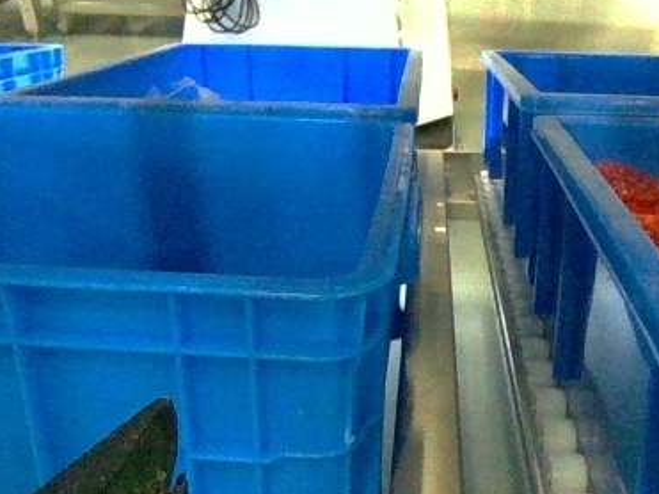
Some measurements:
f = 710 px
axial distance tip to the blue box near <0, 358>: 13.9 cm
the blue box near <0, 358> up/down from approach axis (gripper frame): down: 10.1 cm
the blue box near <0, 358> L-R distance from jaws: left: 16.9 cm
